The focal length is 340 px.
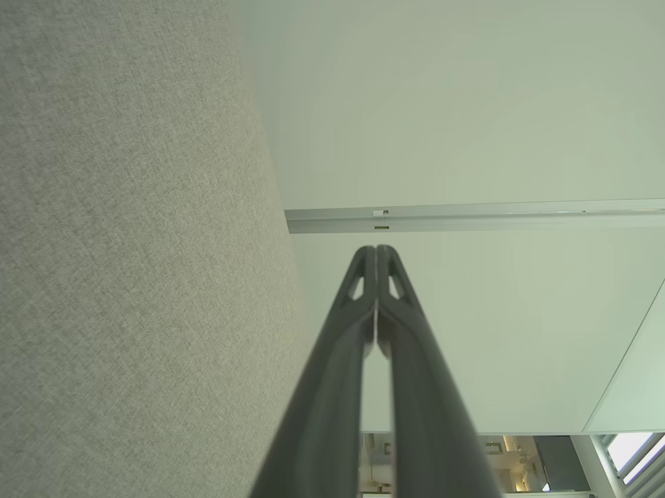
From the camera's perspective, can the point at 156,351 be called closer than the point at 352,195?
Yes

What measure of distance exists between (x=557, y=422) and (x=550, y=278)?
0.736 meters

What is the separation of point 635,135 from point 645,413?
1.126m

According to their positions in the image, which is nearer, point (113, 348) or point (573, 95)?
point (113, 348)

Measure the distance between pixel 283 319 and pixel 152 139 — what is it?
0.898 ft

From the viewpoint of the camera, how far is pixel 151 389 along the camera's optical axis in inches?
8.46

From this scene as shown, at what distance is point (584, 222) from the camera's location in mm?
757

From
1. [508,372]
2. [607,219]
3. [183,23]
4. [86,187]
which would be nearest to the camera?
[86,187]

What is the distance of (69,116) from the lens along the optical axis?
0.535 feet

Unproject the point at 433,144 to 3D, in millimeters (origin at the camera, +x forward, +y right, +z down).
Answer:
(699, 218, -224)

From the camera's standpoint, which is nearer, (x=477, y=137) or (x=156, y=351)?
(x=156, y=351)

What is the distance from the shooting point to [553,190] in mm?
727

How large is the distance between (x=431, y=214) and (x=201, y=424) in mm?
668

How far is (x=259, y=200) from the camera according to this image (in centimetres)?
37.8

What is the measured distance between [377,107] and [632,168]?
23.12 inches

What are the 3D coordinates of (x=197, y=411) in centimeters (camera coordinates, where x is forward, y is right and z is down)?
(25.7, -9.7, 11.8)

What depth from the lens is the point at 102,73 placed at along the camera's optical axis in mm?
180

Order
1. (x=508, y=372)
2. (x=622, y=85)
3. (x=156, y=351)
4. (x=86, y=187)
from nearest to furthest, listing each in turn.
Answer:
(x=86, y=187) → (x=156, y=351) → (x=622, y=85) → (x=508, y=372)

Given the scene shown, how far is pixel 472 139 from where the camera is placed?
683 mm

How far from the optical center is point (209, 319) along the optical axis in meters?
0.273

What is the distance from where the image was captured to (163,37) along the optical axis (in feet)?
0.740

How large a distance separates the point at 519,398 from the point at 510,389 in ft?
0.239

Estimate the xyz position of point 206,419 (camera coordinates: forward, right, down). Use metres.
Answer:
(0.269, -0.095, 0.130)
